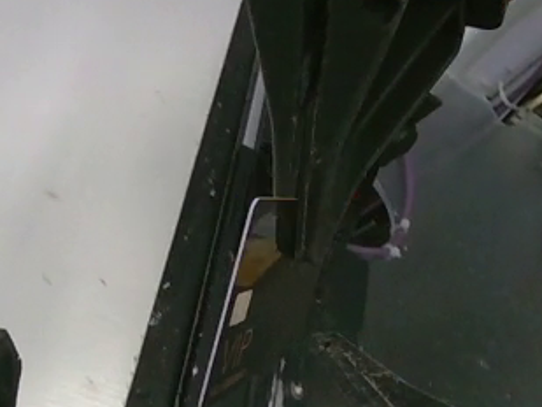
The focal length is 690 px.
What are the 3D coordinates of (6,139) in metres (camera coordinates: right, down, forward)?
(-0.175, -0.042, 0.440)

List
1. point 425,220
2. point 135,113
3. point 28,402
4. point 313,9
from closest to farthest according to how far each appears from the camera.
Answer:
point 313,9 → point 28,402 → point 135,113 → point 425,220

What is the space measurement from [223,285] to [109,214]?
0.305 feet

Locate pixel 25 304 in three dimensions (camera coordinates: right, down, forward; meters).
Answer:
(-0.143, 0.059, 0.383)

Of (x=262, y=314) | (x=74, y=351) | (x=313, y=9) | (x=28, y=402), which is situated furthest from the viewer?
(x=74, y=351)

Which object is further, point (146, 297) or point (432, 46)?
point (146, 297)

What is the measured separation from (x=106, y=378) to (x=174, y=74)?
27.5cm

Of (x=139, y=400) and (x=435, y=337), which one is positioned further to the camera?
(x=435, y=337)

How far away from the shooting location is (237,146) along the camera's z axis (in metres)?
0.56

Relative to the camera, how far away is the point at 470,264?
64.1cm

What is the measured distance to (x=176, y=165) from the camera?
512mm

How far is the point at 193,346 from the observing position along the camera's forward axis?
436 mm

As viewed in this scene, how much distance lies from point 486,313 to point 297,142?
47.9cm

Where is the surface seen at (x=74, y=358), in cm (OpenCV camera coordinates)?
(-11.4, 9.0, 38.3)

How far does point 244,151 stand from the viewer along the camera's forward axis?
564 mm

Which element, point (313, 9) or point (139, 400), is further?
point (139, 400)

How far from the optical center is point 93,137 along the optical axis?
48.3 centimetres

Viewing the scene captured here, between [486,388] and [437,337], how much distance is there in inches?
2.21

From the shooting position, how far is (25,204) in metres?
0.42

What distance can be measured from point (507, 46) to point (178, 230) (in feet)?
1.54

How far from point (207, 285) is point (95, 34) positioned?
22.5 cm

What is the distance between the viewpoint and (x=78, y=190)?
1.475ft

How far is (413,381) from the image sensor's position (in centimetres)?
52.2
